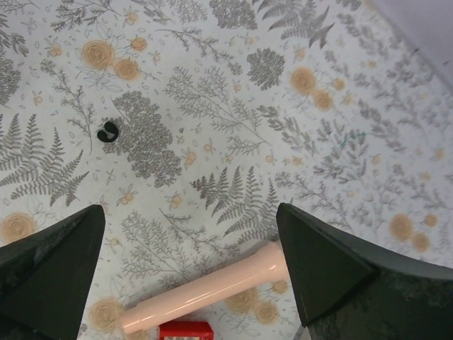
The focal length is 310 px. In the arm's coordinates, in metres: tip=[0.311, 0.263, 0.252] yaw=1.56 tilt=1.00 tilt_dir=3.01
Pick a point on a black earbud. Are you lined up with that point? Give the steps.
Black earbud: pixel (108, 132)
Spot straight below the gripper: (156, 210)
Error right in the image: about -0.061 m
Error up in the image: about 0.096 m
Image right, in the arm's axes = (cos(yaw), sin(yaw)) = (cos(1.56), sin(1.56)) = (0.011, 1.000)
Image up, in the arm's axes = (-sin(yaw), cos(yaw)) = (-1.000, 0.011)
Move = error right * image right + error up * image up = -0.061 * (0.011, 1.000) + 0.096 * (-1.000, 0.011) = (-0.097, -0.060) m
New position = tip + move = (0.311, 0.263) + (-0.097, -0.060) = (0.214, 0.203) m
Length of the move = sqrt((-0.097)^2 + (-0.060)^2) = 0.114 m
Lined up (within 0.02 m)? 0.114 >= 0.02, so no
